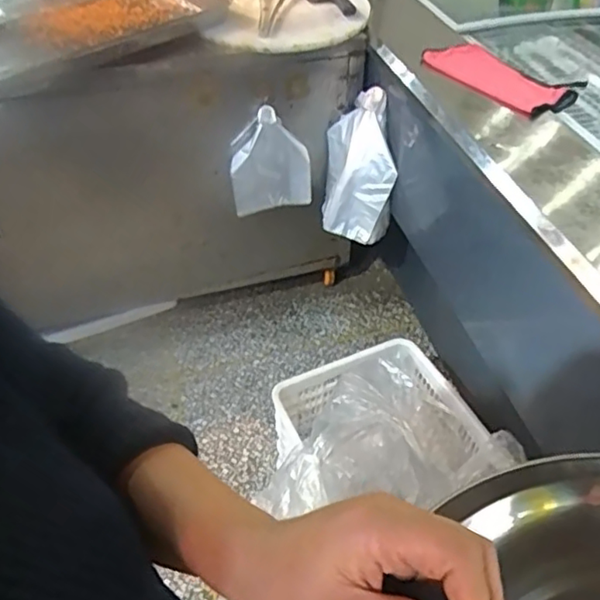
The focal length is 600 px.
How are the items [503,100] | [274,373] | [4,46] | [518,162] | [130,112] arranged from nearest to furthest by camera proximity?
[518,162]
[503,100]
[4,46]
[130,112]
[274,373]

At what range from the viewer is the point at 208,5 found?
141.1 centimetres

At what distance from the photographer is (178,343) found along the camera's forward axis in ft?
6.151

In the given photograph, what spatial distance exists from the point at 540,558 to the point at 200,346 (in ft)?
4.970

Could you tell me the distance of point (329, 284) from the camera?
197.7 cm

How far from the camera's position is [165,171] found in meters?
1.502

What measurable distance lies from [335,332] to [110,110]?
0.905m

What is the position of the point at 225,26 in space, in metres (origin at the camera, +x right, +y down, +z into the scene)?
(-0.170, -0.620, 1.352)

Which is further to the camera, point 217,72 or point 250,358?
point 250,358

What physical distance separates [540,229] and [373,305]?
1095mm

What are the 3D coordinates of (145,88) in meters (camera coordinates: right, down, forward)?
(-0.357, -0.488, 1.376)

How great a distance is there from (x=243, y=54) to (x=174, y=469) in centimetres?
117.2

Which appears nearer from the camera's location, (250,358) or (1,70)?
(1,70)

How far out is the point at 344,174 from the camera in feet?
4.693

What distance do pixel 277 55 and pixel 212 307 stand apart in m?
0.860

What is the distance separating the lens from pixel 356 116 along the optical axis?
1.411 meters

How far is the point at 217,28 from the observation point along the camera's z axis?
135.8 cm

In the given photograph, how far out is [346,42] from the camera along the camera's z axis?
1.370 m

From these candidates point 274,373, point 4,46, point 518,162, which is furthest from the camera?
point 274,373

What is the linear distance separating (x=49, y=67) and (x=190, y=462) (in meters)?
1.175

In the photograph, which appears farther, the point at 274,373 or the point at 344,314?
the point at 344,314

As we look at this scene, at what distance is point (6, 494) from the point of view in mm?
238

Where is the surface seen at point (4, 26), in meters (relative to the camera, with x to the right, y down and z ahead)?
(-0.680, -0.628, 1.370)
